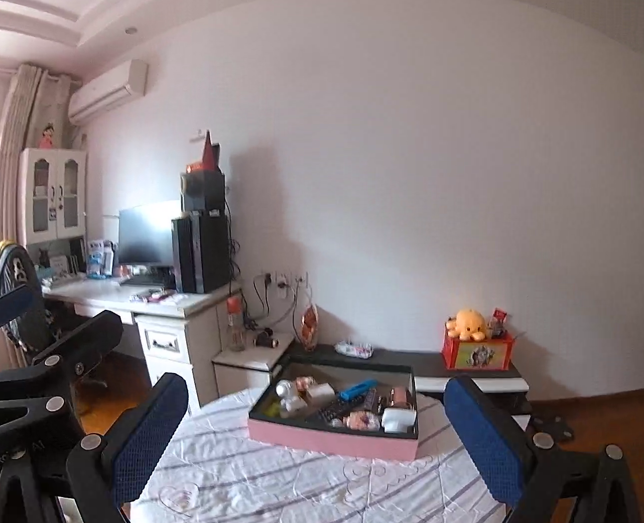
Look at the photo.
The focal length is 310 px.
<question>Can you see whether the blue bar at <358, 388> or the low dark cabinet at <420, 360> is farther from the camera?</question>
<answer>The low dark cabinet</answer>
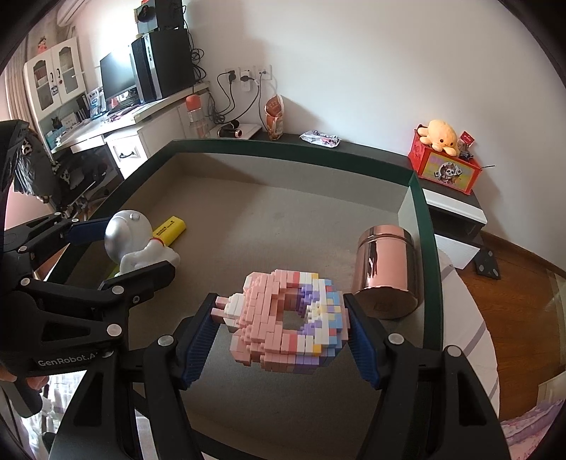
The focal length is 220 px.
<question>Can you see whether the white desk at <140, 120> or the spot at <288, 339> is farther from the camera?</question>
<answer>The white desk at <140, 120></answer>
